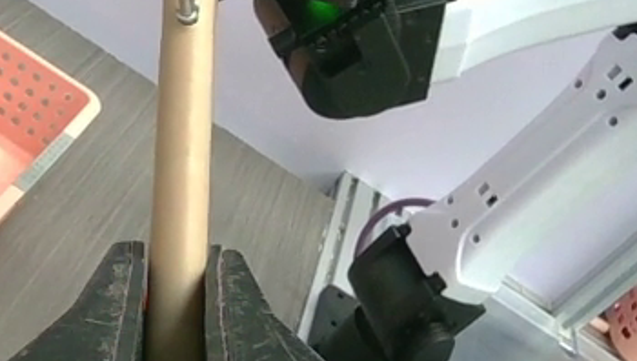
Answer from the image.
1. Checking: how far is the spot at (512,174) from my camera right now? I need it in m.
Estimated at 0.533 m.
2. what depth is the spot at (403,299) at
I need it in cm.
Estimated at 56.4 cm.
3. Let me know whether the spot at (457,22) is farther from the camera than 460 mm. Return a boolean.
False
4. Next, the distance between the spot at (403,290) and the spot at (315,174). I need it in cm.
Close to 36.9 cm.
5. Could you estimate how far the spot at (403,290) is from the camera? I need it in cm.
Approximately 56.6 cm.
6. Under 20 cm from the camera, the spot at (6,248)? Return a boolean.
False
